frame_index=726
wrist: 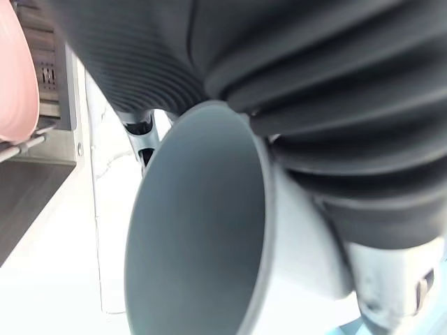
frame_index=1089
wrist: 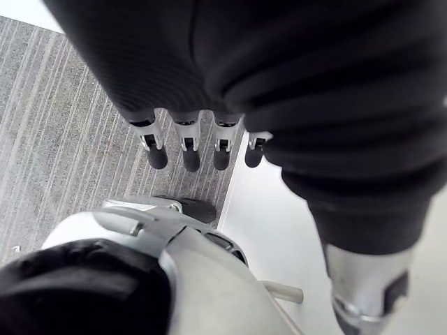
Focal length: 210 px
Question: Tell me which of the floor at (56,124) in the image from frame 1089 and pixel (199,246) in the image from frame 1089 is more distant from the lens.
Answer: The floor at (56,124) in the image from frame 1089.

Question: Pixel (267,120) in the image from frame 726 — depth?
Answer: Approximately 2.5 inches.

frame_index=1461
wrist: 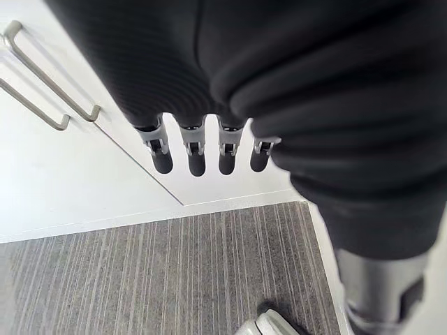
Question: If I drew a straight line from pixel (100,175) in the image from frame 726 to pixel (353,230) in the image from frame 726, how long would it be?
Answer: Approximately 27.8 inches.

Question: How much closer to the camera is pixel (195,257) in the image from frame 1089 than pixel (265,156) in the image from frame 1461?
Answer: 2.9 inches.

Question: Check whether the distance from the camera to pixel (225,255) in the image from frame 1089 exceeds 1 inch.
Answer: Yes.

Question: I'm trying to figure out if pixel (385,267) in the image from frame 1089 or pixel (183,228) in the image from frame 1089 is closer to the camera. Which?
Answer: Pixel (385,267) in the image from frame 1089.

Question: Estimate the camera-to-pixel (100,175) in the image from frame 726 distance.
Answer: Approximately 24.9 inches.

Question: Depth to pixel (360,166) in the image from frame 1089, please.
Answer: Approximately 2.3 inches.

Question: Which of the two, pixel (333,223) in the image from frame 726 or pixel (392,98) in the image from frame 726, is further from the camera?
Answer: Pixel (333,223) in the image from frame 726.

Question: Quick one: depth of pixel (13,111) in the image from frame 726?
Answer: Approximately 10.6 inches.

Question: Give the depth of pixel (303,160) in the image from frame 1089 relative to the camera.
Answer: Approximately 2.5 inches.

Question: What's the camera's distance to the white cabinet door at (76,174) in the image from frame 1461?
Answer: Approximately 20.1 inches.

